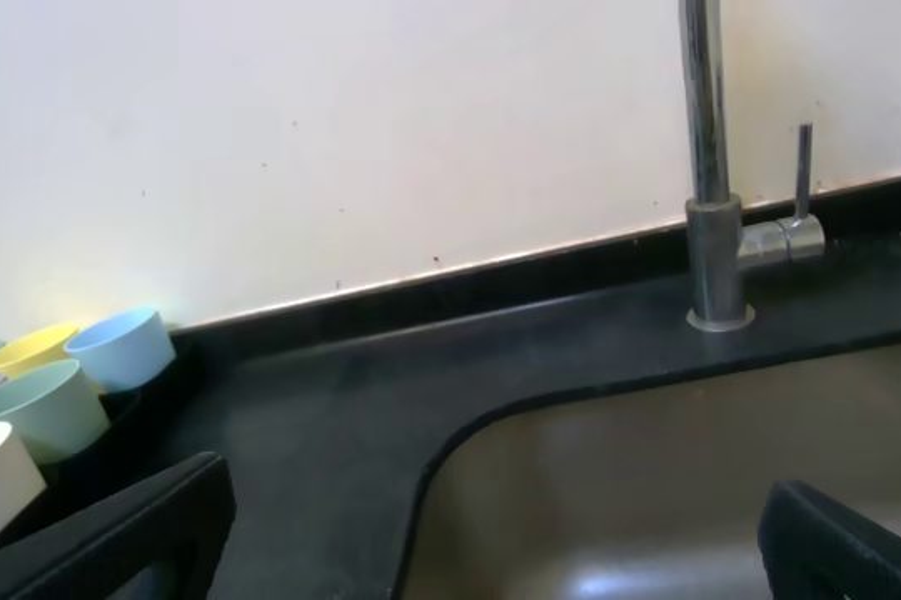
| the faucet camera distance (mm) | 358 |
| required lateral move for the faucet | right |
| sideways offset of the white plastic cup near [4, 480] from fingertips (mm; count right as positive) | -326 |
